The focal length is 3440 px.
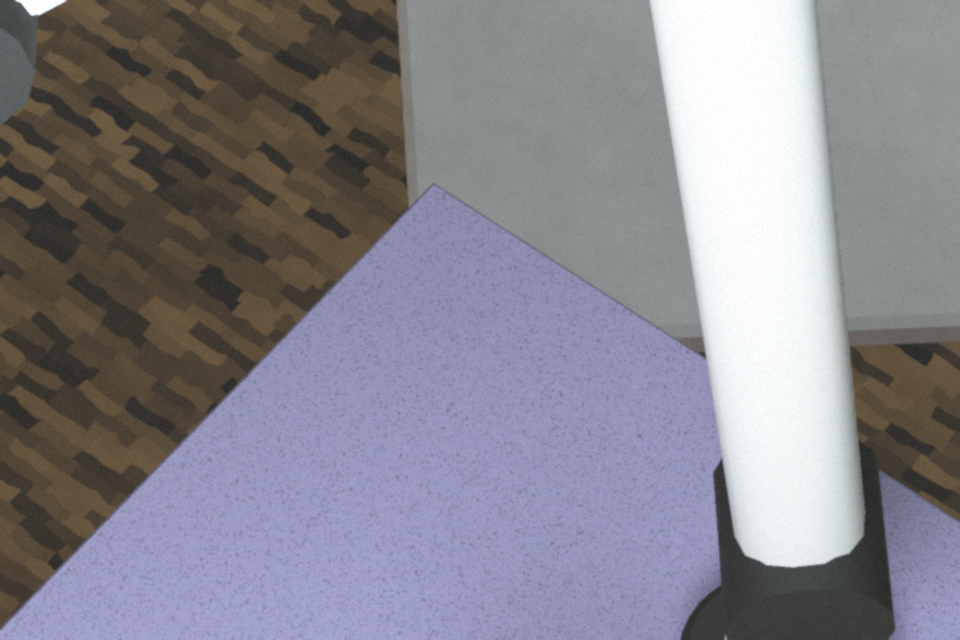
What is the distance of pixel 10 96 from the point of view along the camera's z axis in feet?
3.500

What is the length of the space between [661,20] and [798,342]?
0.608 ft

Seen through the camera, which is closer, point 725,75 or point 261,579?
point 725,75

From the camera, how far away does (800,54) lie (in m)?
1.133

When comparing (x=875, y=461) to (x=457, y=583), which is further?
(x=457, y=583)

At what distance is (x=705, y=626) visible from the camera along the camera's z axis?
60.49 inches

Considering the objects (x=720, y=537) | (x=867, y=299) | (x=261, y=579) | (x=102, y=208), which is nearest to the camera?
(x=720, y=537)

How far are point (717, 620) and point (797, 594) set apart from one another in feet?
0.464

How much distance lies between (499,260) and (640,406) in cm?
10.7

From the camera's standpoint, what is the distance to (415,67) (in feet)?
7.477

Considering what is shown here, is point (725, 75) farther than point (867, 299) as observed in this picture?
No

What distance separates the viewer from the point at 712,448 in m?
1.629

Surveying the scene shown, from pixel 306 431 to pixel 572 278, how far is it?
155 millimetres

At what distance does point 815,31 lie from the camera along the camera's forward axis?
3.732ft

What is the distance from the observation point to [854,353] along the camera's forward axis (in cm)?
270.8

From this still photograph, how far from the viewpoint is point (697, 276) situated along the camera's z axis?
125.9 centimetres

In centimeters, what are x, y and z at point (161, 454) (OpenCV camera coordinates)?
(-24.5, 10.4, 264.8)

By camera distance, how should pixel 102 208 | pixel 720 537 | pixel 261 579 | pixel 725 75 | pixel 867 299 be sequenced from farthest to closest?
1. pixel 102 208
2. pixel 867 299
3. pixel 261 579
4. pixel 720 537
5. pixel 725 75

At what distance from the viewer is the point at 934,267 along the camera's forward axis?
2.196 m

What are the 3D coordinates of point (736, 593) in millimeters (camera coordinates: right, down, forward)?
(106, 113, 1417)

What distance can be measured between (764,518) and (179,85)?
1.535 metres

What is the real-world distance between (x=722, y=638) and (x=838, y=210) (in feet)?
2.393

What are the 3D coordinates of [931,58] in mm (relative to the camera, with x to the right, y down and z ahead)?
(300, -174, 2289)
